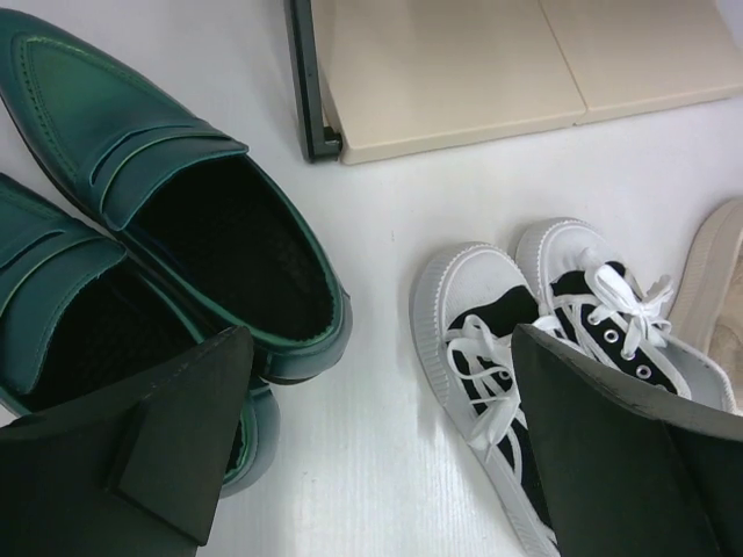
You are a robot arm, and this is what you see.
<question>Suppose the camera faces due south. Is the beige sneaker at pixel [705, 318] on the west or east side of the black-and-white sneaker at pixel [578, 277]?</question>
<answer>west</answer>
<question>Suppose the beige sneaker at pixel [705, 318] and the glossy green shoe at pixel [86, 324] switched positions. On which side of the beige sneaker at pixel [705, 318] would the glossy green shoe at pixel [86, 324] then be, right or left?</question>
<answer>right</answer>
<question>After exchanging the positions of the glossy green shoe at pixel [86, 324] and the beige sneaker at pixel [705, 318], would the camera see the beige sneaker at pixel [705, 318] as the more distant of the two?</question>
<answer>no</answer>
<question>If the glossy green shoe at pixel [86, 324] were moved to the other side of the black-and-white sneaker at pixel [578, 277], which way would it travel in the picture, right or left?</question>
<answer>right</answer>
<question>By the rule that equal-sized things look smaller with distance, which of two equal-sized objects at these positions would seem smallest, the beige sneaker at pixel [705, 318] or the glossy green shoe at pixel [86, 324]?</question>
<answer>the beige sneaker</answer>
